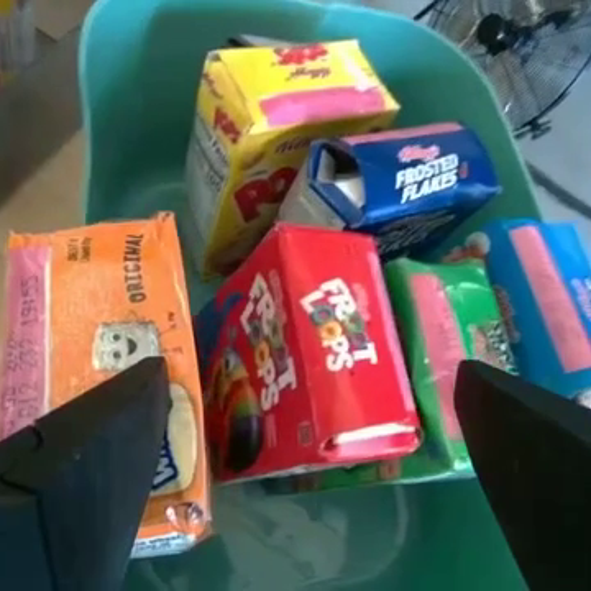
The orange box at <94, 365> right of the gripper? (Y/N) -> N.
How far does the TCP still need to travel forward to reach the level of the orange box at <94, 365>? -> 2.6 cm.
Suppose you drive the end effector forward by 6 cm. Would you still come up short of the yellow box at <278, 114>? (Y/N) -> Y.
